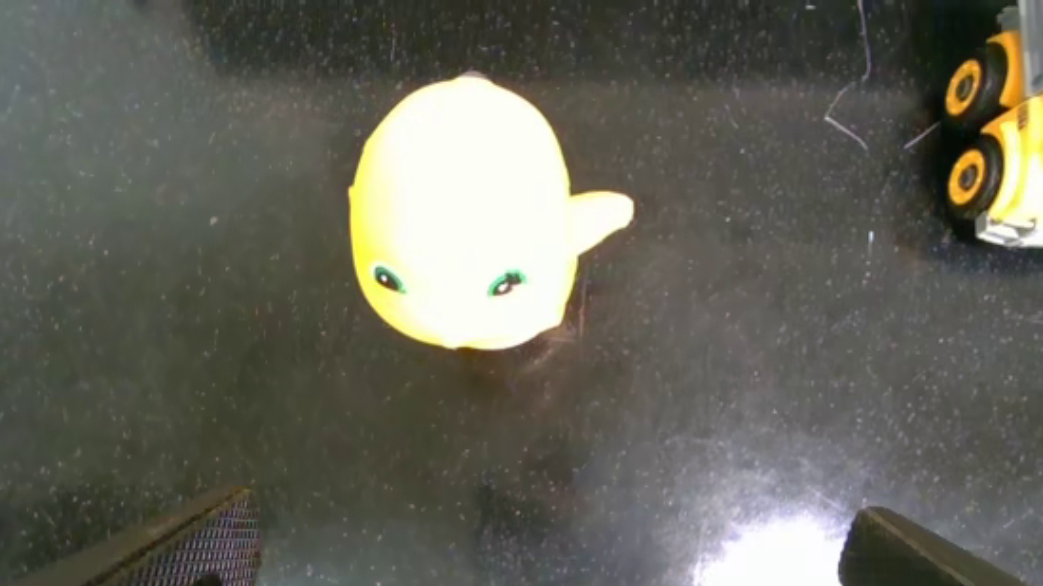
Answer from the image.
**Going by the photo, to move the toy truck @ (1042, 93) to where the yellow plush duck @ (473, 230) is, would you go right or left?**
left

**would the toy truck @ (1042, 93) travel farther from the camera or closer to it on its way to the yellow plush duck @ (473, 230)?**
closer

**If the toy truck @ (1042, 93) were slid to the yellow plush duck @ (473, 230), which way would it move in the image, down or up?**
down

